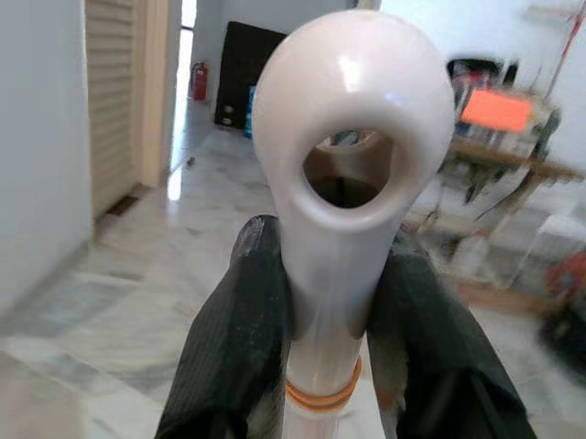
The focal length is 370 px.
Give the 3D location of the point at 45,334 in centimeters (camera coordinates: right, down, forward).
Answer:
(-69.8, 31.6, 102.9)

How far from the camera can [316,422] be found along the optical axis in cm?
10.8

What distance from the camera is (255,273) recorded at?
2.68 inches

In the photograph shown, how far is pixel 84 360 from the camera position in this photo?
98.7 cm

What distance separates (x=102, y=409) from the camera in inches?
35.21

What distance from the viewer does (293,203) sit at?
6.3 centimetres

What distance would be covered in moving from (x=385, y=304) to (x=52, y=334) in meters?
1.225

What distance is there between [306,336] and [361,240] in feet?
0.105

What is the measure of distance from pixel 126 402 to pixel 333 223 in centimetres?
105.9

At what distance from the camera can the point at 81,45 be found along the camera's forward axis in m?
1.057

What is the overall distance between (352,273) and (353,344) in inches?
1.13

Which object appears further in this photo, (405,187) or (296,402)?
(296,402)

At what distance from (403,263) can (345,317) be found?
0.017 m

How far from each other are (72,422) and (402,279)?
1.060m

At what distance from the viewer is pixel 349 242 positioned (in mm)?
64

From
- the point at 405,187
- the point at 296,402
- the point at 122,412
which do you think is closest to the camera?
the point at 405,187

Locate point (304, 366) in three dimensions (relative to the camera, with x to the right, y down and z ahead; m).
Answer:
(0.002, 0.037, 0.094)

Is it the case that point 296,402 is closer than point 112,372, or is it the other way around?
point 296,402

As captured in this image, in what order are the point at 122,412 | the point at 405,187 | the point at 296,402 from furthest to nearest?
the point at 122,412, the point at 296,402, the point at 405,187

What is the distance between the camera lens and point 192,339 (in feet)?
0.203

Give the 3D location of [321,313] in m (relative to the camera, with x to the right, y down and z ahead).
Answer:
(0.005, 0.019, 0.078)

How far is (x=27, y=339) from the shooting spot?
1004mm
